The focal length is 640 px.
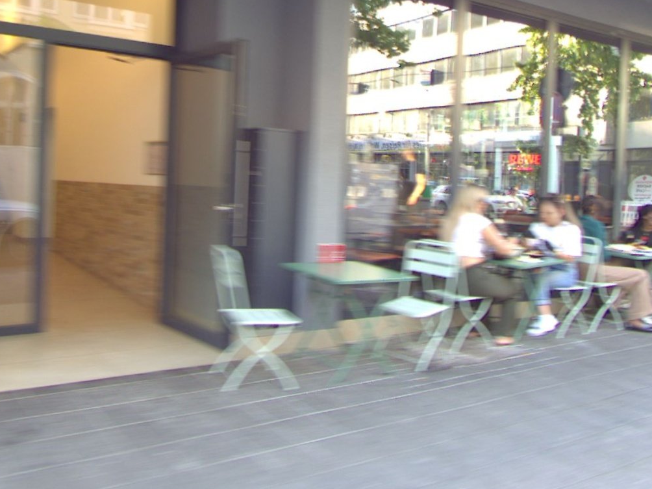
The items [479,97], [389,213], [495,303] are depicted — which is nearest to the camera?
[495,303]

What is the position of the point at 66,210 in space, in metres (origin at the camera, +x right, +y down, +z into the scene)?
(-3.47, -0.43, 8.15)

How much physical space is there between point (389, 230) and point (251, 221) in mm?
1674

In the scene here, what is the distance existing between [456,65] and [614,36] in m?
2.97

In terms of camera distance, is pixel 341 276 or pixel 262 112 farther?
pixel 262 112

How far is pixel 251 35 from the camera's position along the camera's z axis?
532cm

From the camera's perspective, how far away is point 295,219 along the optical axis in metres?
5.23

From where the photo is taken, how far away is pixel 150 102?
20.0ft

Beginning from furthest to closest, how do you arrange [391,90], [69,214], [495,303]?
1. [391,90]
2. [69,214]
3. [495,303]

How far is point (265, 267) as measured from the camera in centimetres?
509

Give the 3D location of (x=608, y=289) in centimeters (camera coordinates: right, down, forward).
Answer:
(280, 42, 715)

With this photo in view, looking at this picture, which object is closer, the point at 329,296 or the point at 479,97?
the point at 329,296

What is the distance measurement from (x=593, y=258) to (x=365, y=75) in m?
5.36

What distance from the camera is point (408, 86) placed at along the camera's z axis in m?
46.2

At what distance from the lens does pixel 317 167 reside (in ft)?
17.1

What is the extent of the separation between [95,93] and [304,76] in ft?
11.3

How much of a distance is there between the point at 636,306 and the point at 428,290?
7.95 feet

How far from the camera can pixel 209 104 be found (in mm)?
8008

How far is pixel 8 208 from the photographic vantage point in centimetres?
1108

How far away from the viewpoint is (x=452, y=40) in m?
6.16

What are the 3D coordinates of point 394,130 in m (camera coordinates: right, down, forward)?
(4.83, -7.99, 47.51)

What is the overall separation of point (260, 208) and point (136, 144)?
6.75 ft
